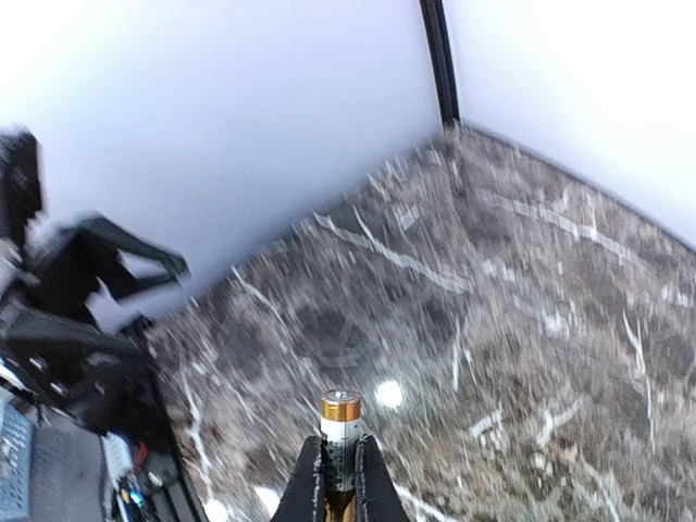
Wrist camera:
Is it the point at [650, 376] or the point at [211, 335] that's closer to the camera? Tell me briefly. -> the point at [650, 376]
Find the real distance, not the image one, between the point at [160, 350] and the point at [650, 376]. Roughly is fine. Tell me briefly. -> About 0.67 m apart.
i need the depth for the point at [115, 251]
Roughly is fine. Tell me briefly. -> Depth: 0.21 m.
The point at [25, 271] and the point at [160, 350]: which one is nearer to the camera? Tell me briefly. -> The closer one is the point at [25, 271].
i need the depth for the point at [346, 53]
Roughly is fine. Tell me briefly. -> That's 0.55 m.
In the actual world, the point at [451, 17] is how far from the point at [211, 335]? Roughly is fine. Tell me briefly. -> ~0.68 m
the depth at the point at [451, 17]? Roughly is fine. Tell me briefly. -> Close to 0.55 m.
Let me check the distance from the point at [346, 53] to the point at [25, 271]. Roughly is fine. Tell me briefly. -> The distance is about 0.55 m.
